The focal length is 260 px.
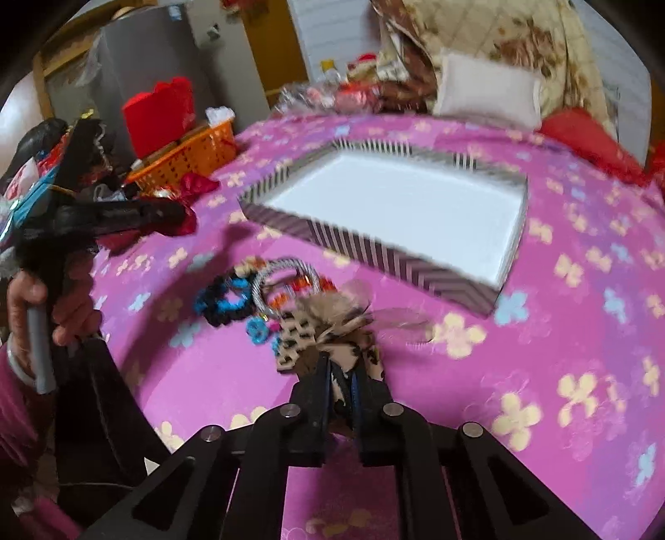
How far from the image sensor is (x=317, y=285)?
0.218 metres

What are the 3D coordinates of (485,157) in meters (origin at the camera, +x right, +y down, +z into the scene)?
(0.278, -0.253, 0.361)

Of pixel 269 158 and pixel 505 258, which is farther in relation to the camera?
pixel 269 158

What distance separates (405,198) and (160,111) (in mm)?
588

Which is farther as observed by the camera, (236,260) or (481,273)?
(236,260)

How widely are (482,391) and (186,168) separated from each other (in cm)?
68.5

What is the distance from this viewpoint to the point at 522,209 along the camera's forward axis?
8.71 inches

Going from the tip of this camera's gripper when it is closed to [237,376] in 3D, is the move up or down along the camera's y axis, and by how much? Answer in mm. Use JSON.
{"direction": "down", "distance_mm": 28}

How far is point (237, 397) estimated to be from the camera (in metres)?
0.176

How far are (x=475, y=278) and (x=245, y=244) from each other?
10.26 inches

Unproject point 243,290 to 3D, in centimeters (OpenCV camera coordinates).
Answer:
(-8.8, -0.5, 23.7)

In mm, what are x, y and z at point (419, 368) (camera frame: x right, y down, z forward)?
(58, 50, 165)

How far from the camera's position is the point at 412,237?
248mm

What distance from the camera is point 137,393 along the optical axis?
7.47 inches

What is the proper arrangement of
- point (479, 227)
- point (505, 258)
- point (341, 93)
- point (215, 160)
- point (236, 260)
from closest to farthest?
point (505, 258) < point (479, 227) < point (236, 260) < point (215, 160) < point (341, 93)

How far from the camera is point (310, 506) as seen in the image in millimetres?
117

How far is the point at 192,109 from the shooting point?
0.477m

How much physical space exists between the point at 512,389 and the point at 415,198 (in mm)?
245

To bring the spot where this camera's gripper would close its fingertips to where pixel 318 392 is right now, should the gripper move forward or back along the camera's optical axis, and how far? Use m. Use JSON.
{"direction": "back", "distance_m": 0.040}

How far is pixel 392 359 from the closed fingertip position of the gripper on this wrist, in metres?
0.060

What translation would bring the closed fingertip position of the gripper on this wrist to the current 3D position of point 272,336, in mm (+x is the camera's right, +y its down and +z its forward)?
(-53, -2, 77)

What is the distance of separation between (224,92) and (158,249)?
1598mm

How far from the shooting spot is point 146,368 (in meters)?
0.209

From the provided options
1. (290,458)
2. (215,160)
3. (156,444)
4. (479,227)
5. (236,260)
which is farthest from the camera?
(215,160)

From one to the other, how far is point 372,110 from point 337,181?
2.202ft

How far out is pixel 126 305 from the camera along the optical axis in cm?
28.8

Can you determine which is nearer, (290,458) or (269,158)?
(290,458)
